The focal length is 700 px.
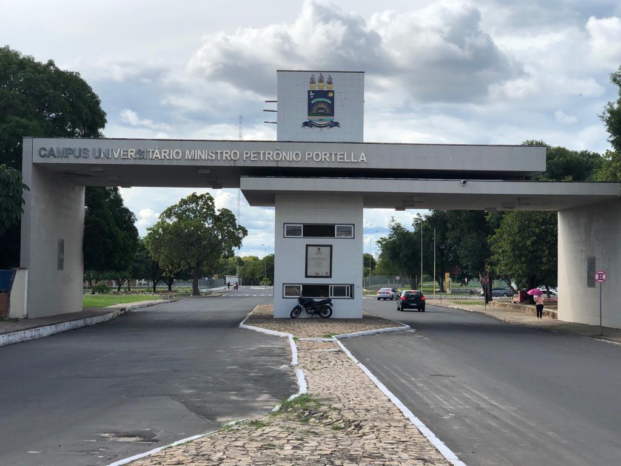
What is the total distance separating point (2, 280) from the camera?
28.3 meters

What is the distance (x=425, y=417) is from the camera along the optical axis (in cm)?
979

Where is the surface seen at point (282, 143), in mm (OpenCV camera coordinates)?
(-1230, -3989, 31328)

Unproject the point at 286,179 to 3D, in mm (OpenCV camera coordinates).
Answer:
(-1042, -2335, 30562)

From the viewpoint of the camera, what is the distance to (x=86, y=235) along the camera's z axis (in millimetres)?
39000

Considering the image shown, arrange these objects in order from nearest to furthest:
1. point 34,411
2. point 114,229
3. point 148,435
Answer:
point 148,435
point 34,411
point 114,229

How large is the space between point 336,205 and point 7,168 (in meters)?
14.0

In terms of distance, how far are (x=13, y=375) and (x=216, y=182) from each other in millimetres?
22472

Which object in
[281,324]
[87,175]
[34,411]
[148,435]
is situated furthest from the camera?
[87,175]

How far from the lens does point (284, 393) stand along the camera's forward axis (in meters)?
12.0

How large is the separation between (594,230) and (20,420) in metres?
29.0

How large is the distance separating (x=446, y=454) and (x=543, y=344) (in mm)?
16999

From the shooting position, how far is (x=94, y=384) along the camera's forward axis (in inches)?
511

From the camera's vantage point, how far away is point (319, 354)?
58.4ft

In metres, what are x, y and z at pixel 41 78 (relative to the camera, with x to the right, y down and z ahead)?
(-14.46, -8.30, 37.78)

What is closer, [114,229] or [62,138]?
[62,138]

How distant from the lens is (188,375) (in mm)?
14164

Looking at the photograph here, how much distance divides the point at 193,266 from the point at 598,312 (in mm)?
54375

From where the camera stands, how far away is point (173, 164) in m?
30.8

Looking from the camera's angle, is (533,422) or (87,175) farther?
(87,175)

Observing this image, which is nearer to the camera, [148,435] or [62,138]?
[148,435]

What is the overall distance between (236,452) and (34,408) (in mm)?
4706

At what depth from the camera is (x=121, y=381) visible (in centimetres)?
1338
